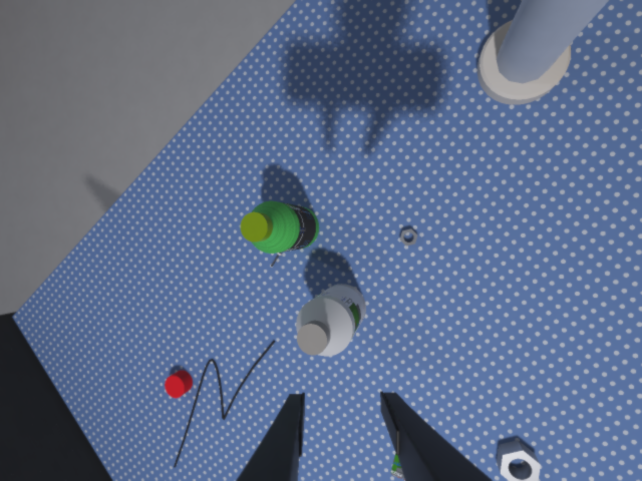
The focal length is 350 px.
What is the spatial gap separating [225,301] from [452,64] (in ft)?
1.433

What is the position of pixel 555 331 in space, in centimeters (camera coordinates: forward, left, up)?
(39.6, -26.9, -10.4)

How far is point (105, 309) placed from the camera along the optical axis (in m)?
0.572

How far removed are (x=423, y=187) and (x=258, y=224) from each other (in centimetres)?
21.5

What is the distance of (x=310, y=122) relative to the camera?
0.467 metres

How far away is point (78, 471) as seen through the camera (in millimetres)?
556

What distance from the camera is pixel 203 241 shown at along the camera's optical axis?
518 mm

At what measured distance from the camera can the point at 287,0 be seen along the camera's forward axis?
1.381 m

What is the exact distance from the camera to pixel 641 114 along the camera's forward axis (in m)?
0.368

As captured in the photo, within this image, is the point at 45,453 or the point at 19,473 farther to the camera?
the point at 45,453

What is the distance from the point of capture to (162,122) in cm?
155.9

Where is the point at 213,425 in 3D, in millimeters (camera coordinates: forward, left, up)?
(523, 163, -280)

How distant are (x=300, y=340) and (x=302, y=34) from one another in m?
0.398

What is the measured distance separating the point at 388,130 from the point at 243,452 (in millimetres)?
501

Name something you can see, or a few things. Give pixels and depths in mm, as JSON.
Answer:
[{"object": "nut", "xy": [406, 243], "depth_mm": 428}, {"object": "cylinder", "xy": [179, 384], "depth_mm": 511}, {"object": "bottle", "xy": [330, 320], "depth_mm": 345}]

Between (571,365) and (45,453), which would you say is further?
(45,453)

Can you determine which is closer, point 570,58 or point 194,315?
point 570,58

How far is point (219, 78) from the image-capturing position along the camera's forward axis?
1474 millimetres
